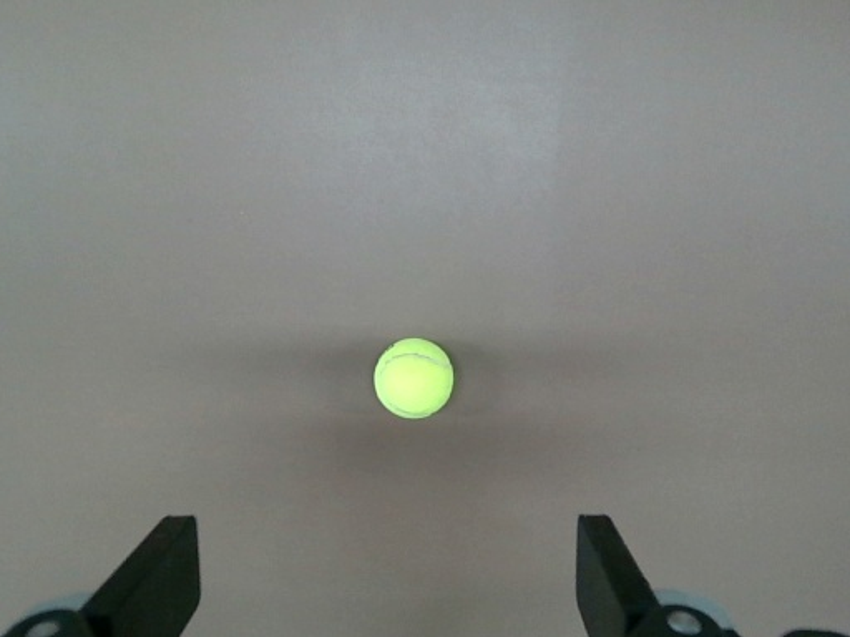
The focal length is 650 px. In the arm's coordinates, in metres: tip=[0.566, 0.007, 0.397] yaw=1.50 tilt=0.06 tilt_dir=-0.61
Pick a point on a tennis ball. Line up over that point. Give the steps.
Tennis ball: pixel (415, 374)
Where the gripper would land: (432, 294)
Error right in the picture: about -0.011 m
Error up in the picture: about -0.051 m
Picture right, in the arm's axes = (cos(yaw), sin(yaw)) = (cos(1.50), sin(1.50)) = (0.071, 0.997)
Picture up, in the arm's axes = (-sin(yaw), cos(yaw)) = (-0.997, 0.071)
Move = error right * picture right + error up * picture up = -0.011 * (0.071, 0.997) + (-0.051) * (-0.997, 0.071) = (0.050, -0.015) m
Target = tip + move = (0.566, 0.007) + (0.050, -0.015) = (0.616, -0.008) m
Distance to move = sqrt(0.050^2 + (-0.015)^2) = 0.052 m
Lined up already (within 0.02 m)? 0.052 >= 0.02, so no
